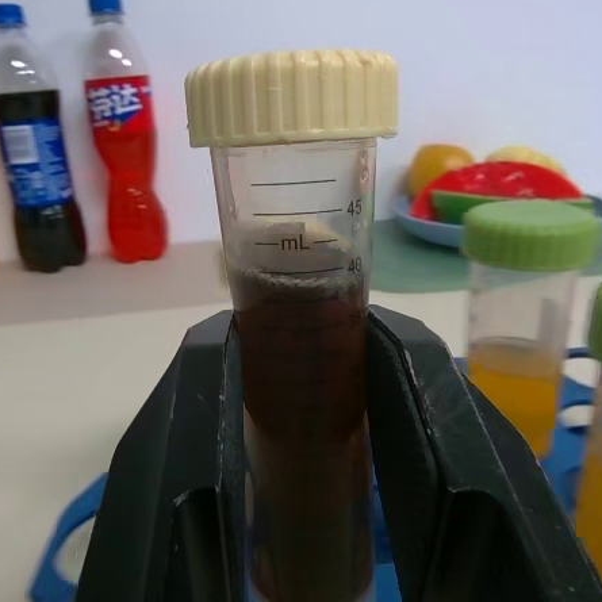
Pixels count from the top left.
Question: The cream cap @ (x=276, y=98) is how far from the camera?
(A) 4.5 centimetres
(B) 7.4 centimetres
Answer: B

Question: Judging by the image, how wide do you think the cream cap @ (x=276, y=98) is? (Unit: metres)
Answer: 0.012 metres

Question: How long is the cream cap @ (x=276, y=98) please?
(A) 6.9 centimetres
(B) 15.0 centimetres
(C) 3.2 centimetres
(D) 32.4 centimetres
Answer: C

